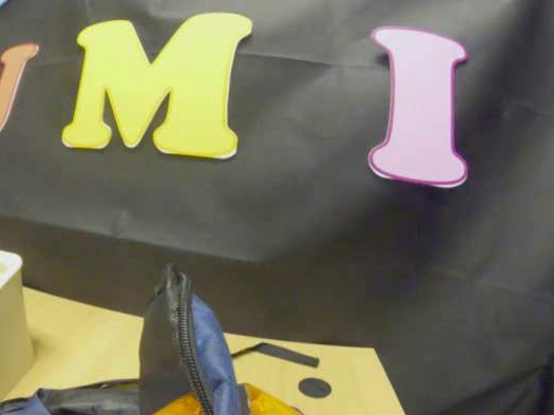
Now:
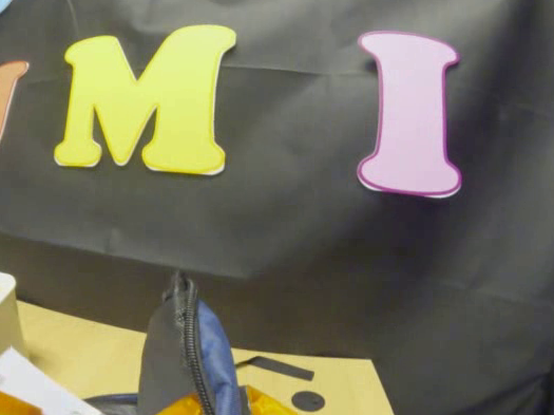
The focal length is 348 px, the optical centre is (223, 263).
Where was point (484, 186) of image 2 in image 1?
[486, 180]
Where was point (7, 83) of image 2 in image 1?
[16, 66]
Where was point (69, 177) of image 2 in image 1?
[76, 159]
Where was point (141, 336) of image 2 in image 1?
[140, 327]
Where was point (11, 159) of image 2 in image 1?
[16, 141]
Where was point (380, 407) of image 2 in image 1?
[385, 395]
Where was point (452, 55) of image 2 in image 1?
[461, 52]
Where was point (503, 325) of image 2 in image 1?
[504, 316]
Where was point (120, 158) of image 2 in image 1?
[131, 141]
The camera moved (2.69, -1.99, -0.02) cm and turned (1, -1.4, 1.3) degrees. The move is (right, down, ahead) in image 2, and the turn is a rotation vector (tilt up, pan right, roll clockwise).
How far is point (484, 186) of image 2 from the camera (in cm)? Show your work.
In image 1: (486, 180)
Lens distortion: too large to triangulate
Depth by eye ~ 41.6 cm
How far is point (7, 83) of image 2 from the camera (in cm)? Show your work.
In image 1: (16, 66)
Lens distortion: too large to triangulate
Depth by eye ~ 58.5 cm
